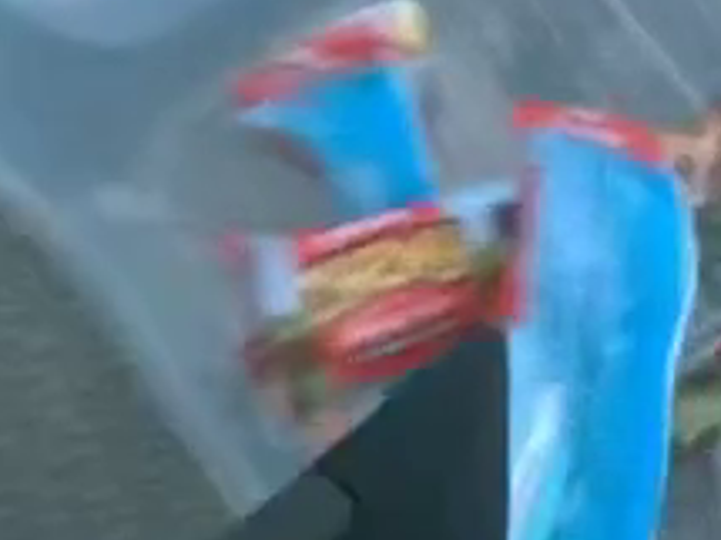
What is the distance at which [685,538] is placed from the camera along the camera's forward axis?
9.26 inches

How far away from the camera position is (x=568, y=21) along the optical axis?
257mm

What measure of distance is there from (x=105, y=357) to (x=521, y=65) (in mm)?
116

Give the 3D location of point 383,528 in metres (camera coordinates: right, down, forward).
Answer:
(0.002, 0.016, 0.070)

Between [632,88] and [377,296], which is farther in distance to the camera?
[632,88]

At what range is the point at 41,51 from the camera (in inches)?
10.54

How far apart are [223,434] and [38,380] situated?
1.69 inches

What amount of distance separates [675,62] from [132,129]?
0.129 m

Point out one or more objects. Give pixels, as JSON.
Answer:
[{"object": "blue bar", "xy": [585, 424]}]

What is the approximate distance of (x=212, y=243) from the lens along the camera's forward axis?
10.10 inches

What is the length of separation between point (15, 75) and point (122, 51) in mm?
25

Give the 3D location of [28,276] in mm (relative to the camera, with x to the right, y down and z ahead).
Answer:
(-74, 1, 259)

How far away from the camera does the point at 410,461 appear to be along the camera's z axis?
7.9 cm

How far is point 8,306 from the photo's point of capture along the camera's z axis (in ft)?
0.849

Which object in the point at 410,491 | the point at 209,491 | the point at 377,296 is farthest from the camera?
the point at 209,491

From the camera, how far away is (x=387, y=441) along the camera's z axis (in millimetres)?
83

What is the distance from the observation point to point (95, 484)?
0.250 meters

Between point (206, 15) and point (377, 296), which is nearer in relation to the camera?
point (377, 296)
